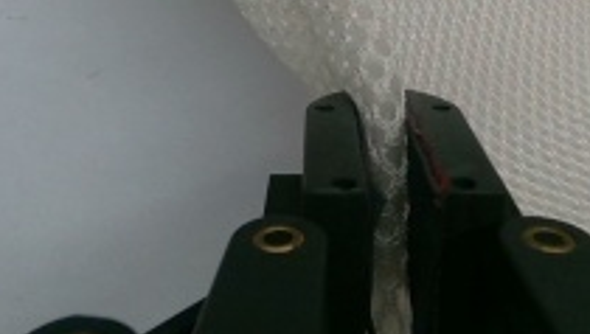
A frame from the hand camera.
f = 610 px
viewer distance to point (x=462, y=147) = 0.090 m.
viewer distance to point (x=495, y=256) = 0.076 m.
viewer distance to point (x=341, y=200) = 0.080 m.
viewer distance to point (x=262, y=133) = 0.166 m.
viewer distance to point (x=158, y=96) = 0.171 m.
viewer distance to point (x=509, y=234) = 0.075 m.
